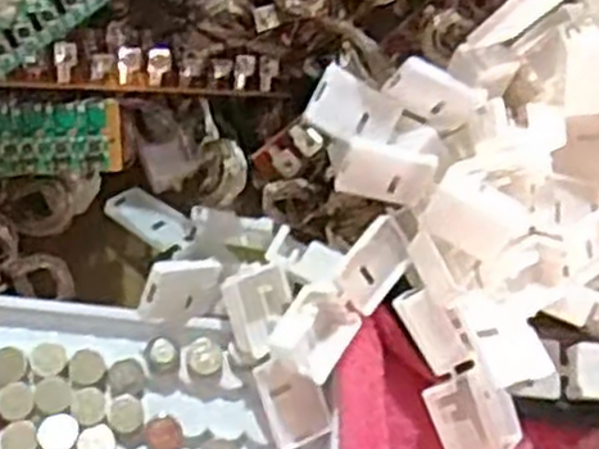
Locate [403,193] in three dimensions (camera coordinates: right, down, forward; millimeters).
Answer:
(31, -10, 294)

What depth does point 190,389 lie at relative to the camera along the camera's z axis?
0.300m

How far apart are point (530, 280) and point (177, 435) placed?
0.122 metres

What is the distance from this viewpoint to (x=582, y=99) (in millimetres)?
294

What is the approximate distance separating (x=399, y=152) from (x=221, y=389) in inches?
3.68

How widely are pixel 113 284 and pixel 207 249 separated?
35 mm

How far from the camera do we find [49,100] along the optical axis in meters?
0.285

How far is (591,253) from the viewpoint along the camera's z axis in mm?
314

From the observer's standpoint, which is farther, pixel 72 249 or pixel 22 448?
pixel 72 249

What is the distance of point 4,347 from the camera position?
291 mm

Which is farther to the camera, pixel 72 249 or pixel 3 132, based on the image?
pixel 72 249

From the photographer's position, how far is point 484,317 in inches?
11.17

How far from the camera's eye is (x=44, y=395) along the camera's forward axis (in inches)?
11.24

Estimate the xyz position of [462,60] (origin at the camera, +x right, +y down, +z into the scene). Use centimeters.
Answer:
(5.0, -5.0, 29.4)

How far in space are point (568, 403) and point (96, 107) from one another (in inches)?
7.10

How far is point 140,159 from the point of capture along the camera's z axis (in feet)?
1.087

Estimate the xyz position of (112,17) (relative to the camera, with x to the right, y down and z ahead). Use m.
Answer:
(-0.062, -0.069, 0.306)

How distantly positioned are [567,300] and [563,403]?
0.036 m

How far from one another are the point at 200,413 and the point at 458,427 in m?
0.079

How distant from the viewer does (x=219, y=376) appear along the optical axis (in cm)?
30.1

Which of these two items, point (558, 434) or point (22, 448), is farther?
point (558, 434)
